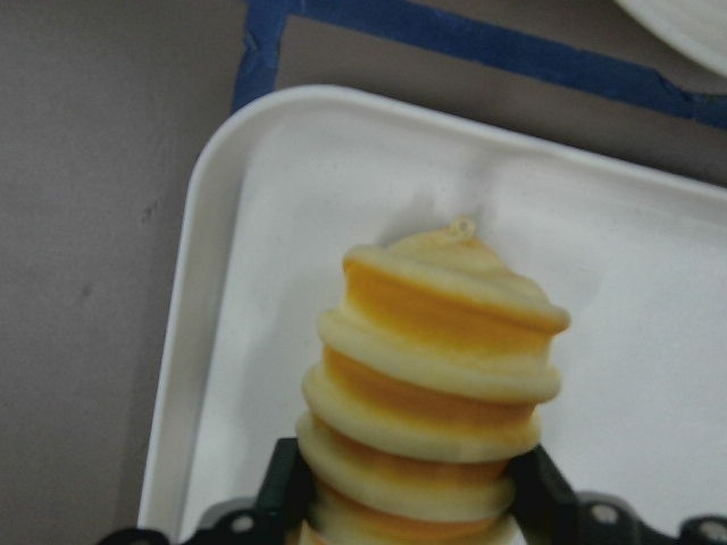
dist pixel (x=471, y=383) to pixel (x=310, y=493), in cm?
Around 5.0cm.
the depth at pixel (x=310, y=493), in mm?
Around 131mm.
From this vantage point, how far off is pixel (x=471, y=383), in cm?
Around 11.5cm.
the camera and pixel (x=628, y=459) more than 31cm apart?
No.
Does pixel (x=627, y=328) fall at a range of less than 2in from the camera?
No.
